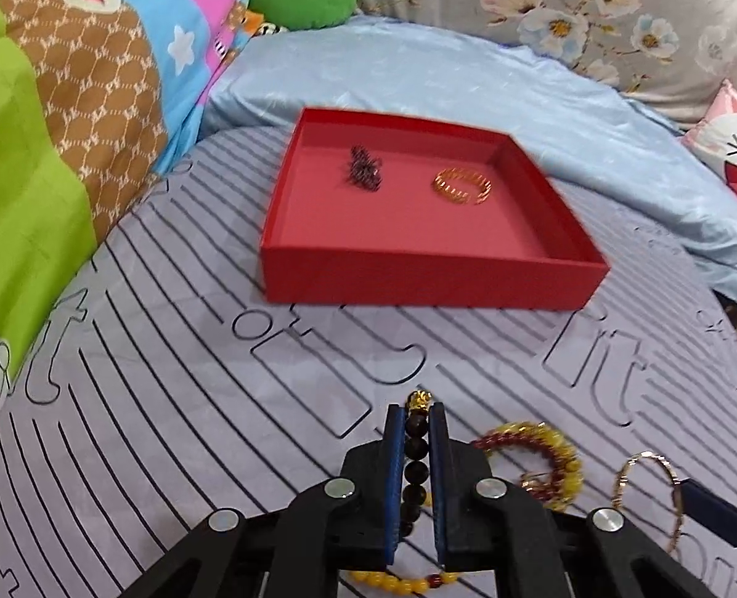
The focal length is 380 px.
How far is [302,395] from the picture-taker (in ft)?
0.668

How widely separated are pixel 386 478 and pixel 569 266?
0.210 meters

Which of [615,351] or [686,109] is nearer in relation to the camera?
[615,351]

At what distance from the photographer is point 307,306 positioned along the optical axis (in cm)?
24.6

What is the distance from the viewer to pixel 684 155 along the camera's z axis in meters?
0.720

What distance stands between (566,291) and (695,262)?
1.540 feet

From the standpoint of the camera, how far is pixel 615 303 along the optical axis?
28.6 centimetres

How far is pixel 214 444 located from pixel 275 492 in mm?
41

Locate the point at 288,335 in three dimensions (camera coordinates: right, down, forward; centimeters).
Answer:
(-4.9, 2.2, 23.0)

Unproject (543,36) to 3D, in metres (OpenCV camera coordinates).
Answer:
(0.508, -0.831, 0.875)

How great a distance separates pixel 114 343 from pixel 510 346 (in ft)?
0.864

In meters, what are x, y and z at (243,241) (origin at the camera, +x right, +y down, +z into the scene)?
(-0.098, -0.045, 0.282)

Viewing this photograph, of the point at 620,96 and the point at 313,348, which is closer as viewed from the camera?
the point at 313,348

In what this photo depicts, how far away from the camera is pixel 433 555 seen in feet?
0.496

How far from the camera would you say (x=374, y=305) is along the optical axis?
0.251m

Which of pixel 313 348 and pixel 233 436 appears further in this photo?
pixel 313 348

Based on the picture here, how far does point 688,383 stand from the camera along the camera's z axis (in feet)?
0.756

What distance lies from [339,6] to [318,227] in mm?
904

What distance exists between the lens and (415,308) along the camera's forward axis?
25.4 centimetres

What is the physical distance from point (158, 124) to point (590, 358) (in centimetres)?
45.9

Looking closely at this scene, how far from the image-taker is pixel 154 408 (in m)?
0.183

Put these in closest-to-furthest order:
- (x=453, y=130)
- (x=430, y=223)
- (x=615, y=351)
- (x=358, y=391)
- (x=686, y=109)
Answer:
(x=358, y=391), (x=615, y=351), (x=430, y=223), (x=453, y=130), (x=686, y=109)

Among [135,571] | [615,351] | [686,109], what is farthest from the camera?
[686,109]
